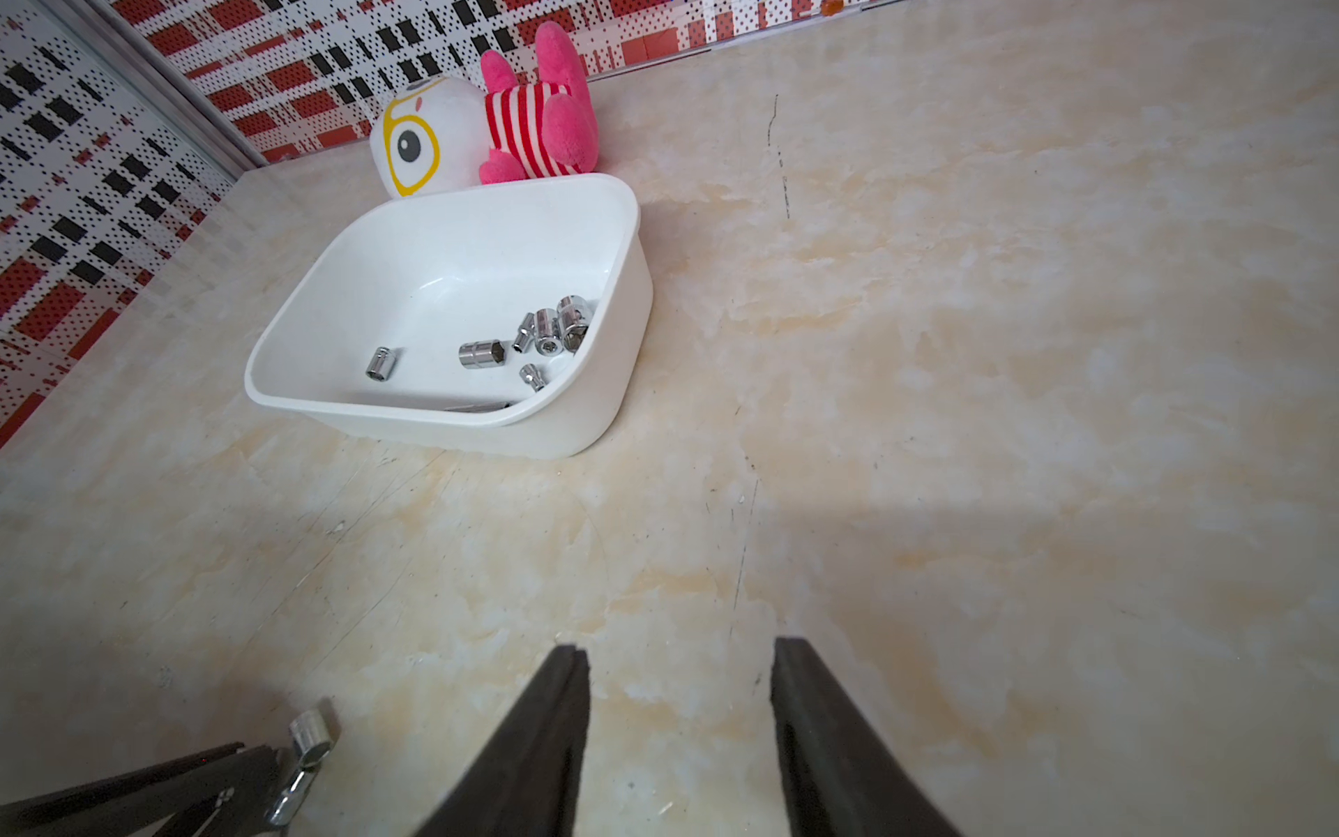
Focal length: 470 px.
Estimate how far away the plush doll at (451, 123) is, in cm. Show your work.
Physical size ~ 18.2 cm
Opposite edges: (371, 143), (588, 91)
Size in pixels = sqrt((588 - 371)**2 + (143 - 91)**2) = 223 px
Distance from the camera = focal length * physical size / size in pixels = 470 * 18.2 / 223 = 38.4 cm
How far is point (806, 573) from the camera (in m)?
0.208
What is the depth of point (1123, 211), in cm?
25.4
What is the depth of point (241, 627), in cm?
27.8
